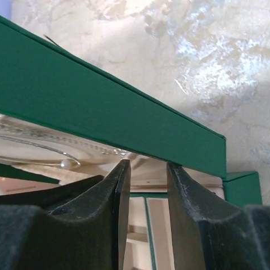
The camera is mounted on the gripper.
In this image, the depth of the spot at [199, 10] is roughly 9.3 inches.
The estimated depth of the spot at [186, 233] from the camera is 2.7 inches.
The green lid located at [48, 84] lies at roughly 3.2 inches from the camera.
